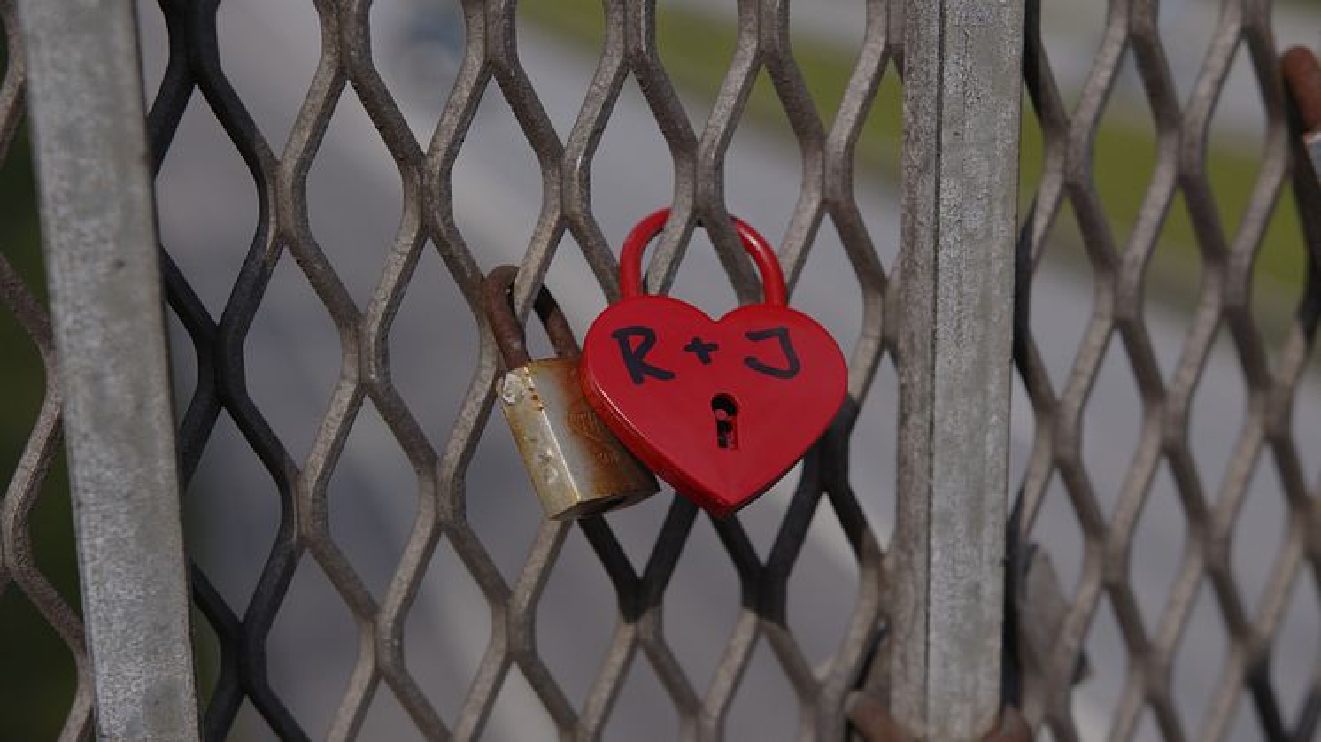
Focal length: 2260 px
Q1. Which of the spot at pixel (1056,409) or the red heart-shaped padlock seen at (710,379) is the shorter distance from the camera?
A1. The red heart-shaped padlock seen at (710,379).

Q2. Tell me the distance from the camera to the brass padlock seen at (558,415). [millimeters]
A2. 502 millimetres.

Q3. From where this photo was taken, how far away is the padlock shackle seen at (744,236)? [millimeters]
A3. 544 millimetres.

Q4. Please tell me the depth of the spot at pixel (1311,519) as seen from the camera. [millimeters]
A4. 695 millimetres.

